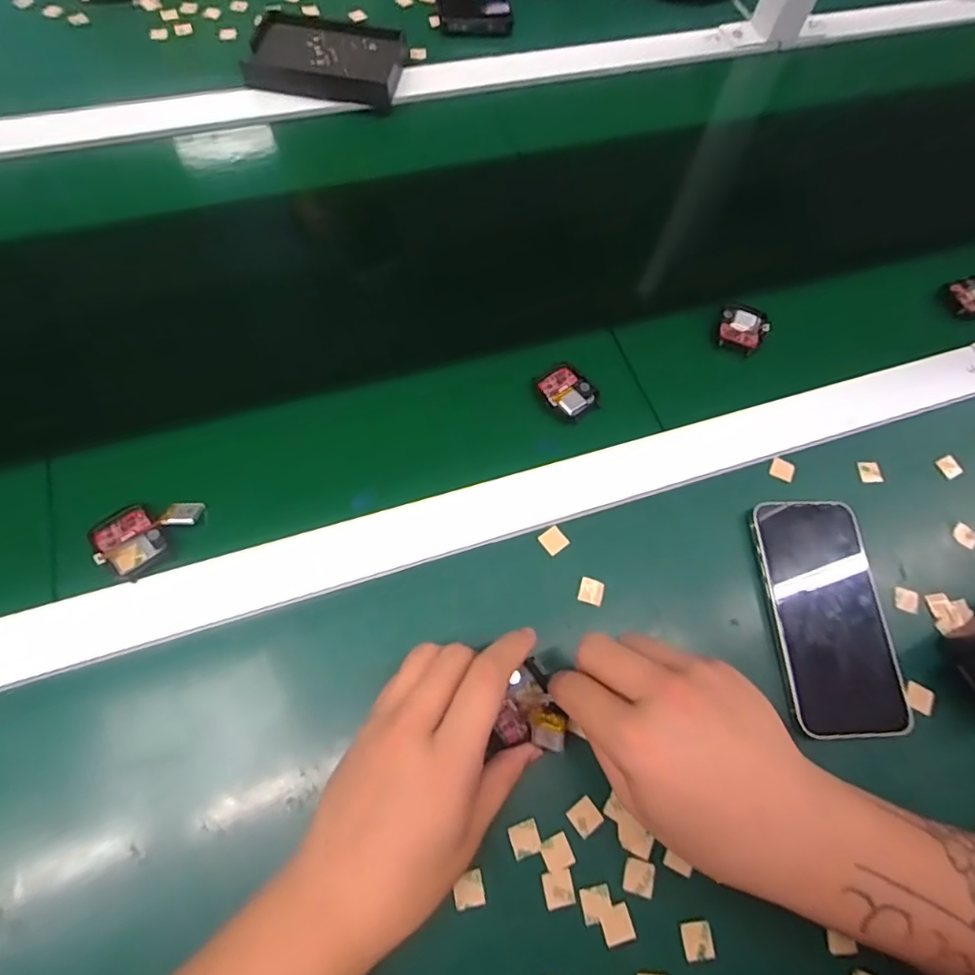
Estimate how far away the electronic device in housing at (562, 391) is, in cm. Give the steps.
Opposite edges: (552, 369), (583, 415)
Actual size across the line of sight: about 4.0 cm
Size in pixels = sqrt((583 - 552)^2 + (415 - 369)^2) = 55 px
Focal length: about 560 px
Distance from the camera = focal length * actual size / size in pixels = 560 * 4.0 / 55 = 40.7 cm
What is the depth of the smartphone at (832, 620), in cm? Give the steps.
Opposite edges: (801, 501), (859, 738)
Actual size across the line of sight: about 15.6 cm
Size in pixels = sqrt((859 - 801)^2 + (738 - 501)^2) = 244 px
Distance from the camera = focal length * actual size / size in pixels = 560 * 15.6 / 244 = 35.8 cm
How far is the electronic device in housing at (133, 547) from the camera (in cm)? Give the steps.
Opposite edges: (96, 565), (158, 522)
Actual size across the line of sight: about 4.6 cm
Size in pixels = sqrt((158 - 96)^2 + (565 - 522)^2) = 75 px
Distance from the camera = focal length * actual size / size in pixels = 560 * 4.6 / 75 = 34.3 cm
